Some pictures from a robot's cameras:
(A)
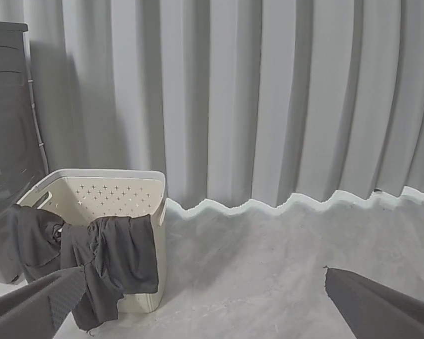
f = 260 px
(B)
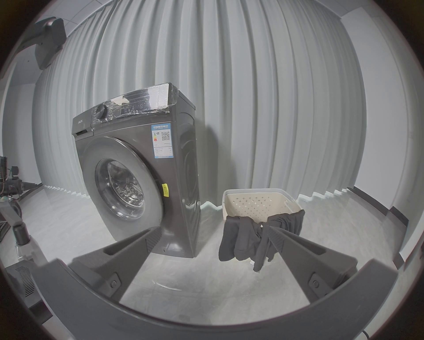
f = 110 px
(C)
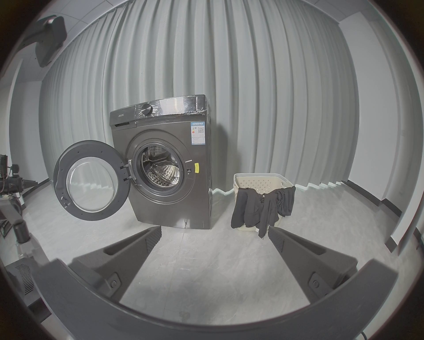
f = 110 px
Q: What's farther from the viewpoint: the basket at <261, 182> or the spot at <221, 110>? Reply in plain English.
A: As for the basket at <261, 182> and the spot at <221, 110>, the farther away is the spot at <221, 110>.
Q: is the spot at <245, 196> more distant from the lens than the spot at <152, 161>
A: No
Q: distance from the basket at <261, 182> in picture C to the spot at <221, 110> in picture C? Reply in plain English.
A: The spot at <221, 110> in picture C lies at a distance from the basket at <261, 182> in picture C of about 71.7 cm.
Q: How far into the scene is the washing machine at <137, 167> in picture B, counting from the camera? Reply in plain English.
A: The picture puts the washing machine at <137, 167> in picture B at a depth of 33.8 cm.
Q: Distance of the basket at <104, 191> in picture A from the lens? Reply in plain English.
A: In camera coordinates, the basket at <104, 191> in picture A has a depth of 78.3 cm.
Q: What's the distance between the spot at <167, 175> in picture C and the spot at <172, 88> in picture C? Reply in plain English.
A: The estimated distance from the spot at <172, 88> in picture C to the spot at <167, 175> in picture C is 83.3 cm.
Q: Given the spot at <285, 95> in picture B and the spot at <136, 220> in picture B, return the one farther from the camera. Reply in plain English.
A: Out of the spot at <285, 95> in picture B and the spot at <136, 220> in picture B, the one further from the camera is the spot at <285, 95> in picture B.
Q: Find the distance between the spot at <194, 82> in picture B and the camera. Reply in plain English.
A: The estimated depth of the spot at <194, 82> in picture B from the camera is 70.5 cm.
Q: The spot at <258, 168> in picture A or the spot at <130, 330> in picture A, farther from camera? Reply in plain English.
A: When the spot at <258, 168> in picture A and the spot at <130, 330> in picture A are compared by camera distance, the farther is the spot at <258, 168> in picture A.
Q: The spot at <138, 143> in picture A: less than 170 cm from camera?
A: Yes
